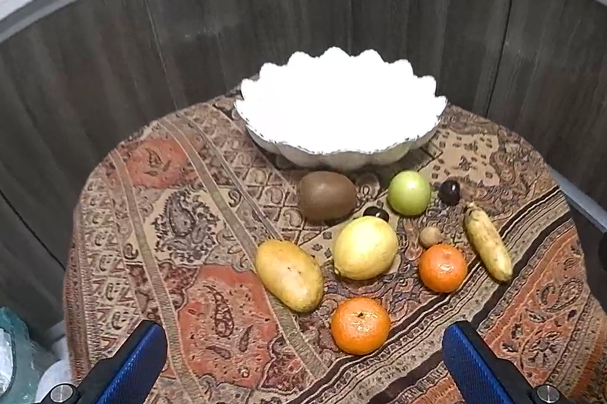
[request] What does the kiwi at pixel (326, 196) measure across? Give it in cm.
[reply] roughly 6.2 centimeters
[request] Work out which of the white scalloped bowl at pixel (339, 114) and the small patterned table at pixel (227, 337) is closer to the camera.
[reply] the small patterned table
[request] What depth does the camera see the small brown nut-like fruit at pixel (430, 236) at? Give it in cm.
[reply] roughly 32.3 centimeters
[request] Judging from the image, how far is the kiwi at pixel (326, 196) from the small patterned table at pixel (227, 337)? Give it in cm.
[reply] roughly 16.8 centimeters
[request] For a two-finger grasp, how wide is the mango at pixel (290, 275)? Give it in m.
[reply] roughly 0.049 meters
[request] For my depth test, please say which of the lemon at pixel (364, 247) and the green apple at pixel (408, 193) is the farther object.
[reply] the green apple
